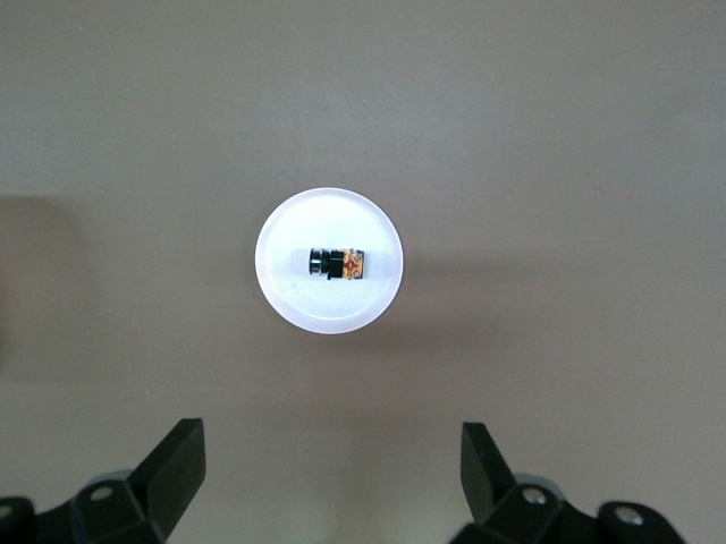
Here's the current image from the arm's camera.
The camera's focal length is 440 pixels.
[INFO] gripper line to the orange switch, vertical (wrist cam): Up: 1 inch
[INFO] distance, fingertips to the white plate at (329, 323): 16 inches
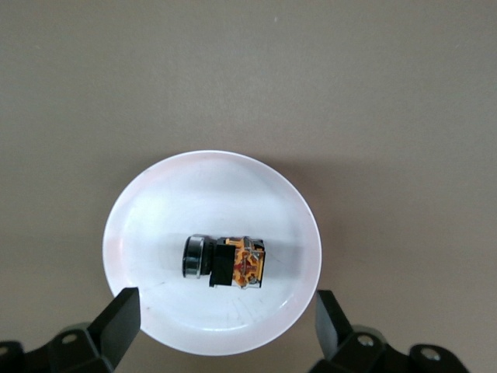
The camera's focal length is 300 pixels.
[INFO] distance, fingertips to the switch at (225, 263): 3 inches
